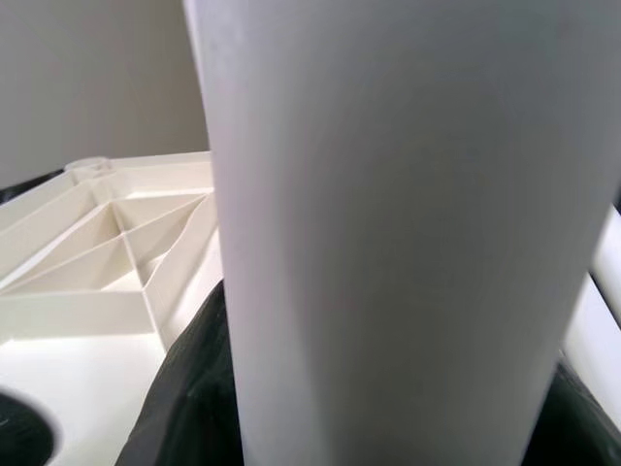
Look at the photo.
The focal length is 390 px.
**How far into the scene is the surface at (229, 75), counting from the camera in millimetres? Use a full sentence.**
The camera sees the surface at (229, 75) at a depth of 45 mm.

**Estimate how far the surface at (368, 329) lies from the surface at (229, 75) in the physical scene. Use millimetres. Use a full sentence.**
distance from the surface at (229, 75) to the surface at (368, 329) is roughly 36 mm

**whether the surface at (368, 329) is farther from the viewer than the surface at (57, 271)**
No.

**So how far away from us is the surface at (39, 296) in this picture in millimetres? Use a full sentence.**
The depth of the surface at (39, 296) is 231 mm.

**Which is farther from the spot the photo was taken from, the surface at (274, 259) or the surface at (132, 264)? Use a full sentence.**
For the surface at (274, 259) versus the surface at (132, 264), the deeper object is the surface at (132, 264).

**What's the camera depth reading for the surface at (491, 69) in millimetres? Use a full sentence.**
The distance from the camera to the surface at (491, 69) is 41 mm.

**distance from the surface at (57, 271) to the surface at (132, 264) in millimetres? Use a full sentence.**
The estimated distance from the surface at (132, 264) to the surface at (57, 271) is 45 mm.

